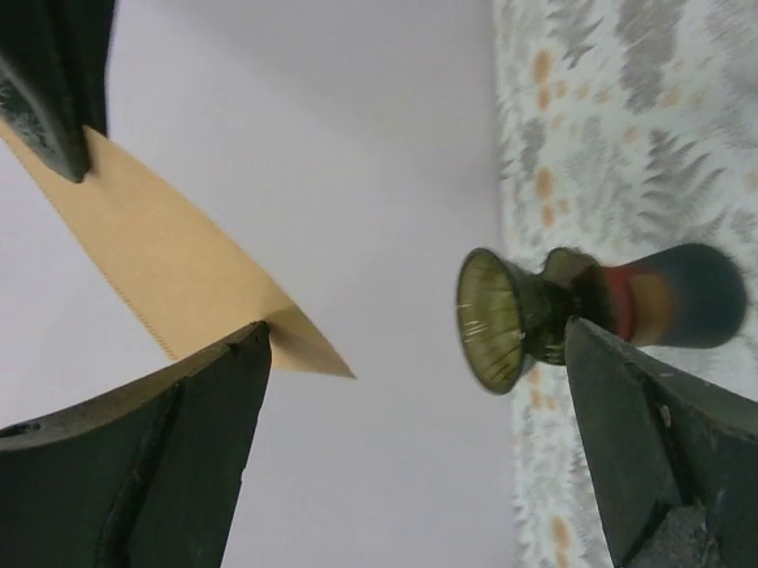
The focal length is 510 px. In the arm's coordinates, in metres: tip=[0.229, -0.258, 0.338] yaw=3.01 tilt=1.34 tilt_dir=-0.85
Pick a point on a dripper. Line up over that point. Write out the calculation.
Dripper: pixel (497, 321)
Where the gripper would land: (416, 331)
Offset right in the picture ≈ -0.225 m (measured parallel to the ground, though from here the point appears right of the landing spot)
Offset up in the picture ≈ -0.070 m
Picture right, in the arm's axes = (cos(yaw), sin(yaw)) = (cos(3.01), sin(3.01)) = (-0.991, 0.131)
Picture up, in the arm's axes = (-sin(yaw), cos(yaw)) = (-0.131, -0.991)
Move = offset right × picture right + offset up × picture up = -0.225 × (-0.991, 0.131) + (-0.070) × (-0.131, -0.991) = (0.232, 0.040) m
New position = tip + move = (0.229, -0.258) + (0.232, 0.040) = (0.461, -0.218) m
Distance to move = √(0.232² + 0.040²) = 0.235 m
Lined up before moving (within 0.02 m)? 0.235 ≥ 0.02, so no
